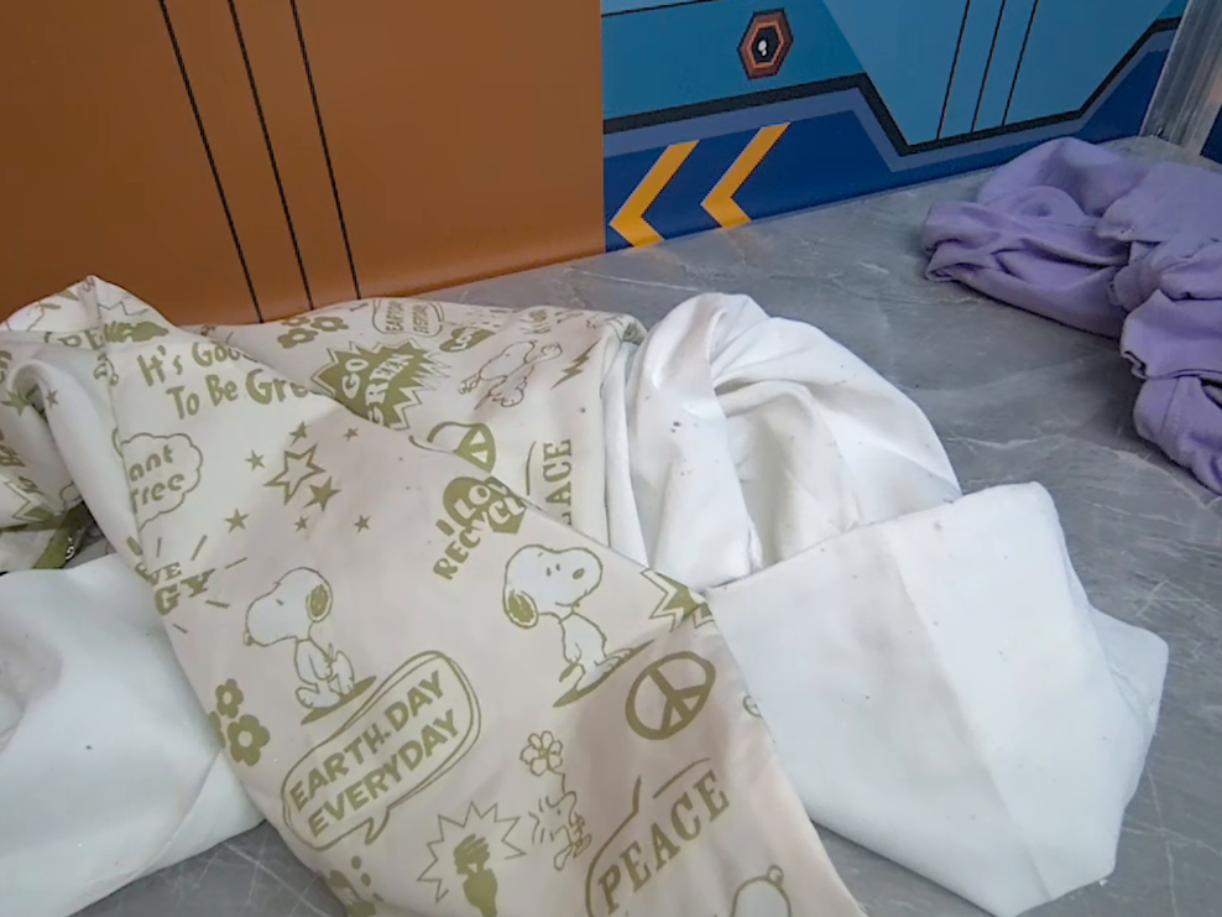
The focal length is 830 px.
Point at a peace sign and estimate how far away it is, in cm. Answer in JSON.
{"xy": [673, 684], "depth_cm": 25.2}
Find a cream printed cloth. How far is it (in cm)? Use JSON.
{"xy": [491, 731], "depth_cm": 27.7}
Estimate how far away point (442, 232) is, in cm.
62.9
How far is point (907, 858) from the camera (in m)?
0.29
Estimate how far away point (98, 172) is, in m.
0.52
